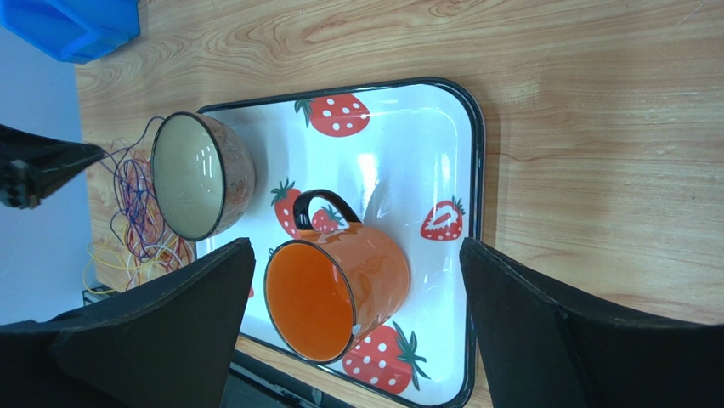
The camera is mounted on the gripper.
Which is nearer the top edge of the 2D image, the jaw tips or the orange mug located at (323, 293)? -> The jaw tips.
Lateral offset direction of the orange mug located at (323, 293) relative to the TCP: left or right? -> Left.
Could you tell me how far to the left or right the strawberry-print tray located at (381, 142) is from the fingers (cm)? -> Right 2.0 centimetres.
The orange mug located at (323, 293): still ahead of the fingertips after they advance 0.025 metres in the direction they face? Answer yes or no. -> Yes.
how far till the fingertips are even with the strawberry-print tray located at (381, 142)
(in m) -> 0.152 metres.
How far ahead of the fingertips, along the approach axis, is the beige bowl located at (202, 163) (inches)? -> 8.4 inches.
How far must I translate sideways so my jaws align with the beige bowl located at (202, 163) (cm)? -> Left 17.5 centimetres.
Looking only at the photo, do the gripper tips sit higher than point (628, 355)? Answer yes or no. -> Yes.
